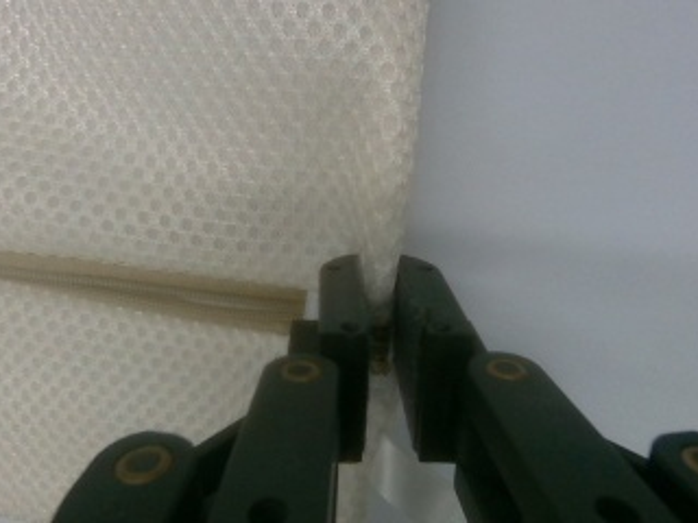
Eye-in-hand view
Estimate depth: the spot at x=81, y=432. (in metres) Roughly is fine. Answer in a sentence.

The spot at x=81, y=432 lies at roughly 0.14 m from the camera.

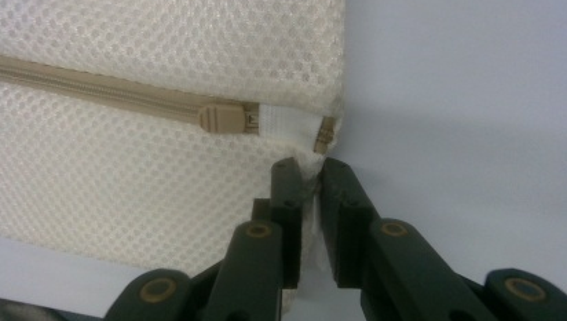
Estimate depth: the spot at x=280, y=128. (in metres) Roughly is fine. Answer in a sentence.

The spot at x=280, y=128 lies at roughly 0.11 m from the camera.

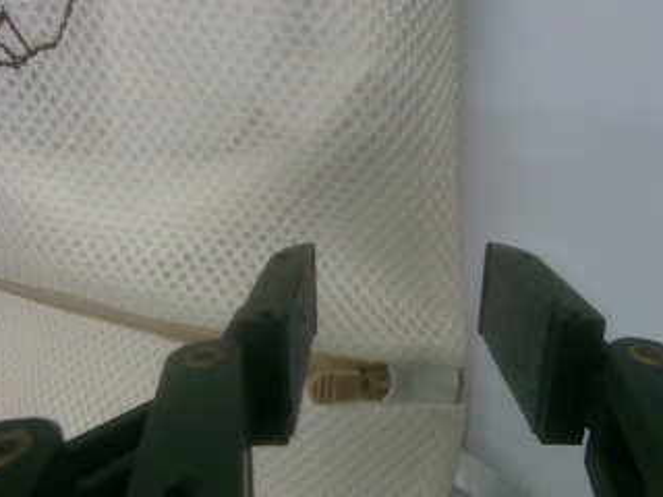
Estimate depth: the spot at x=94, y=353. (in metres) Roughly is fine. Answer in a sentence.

The spot at x=94, y=353 lies at roughly 0.19 m from the camera.

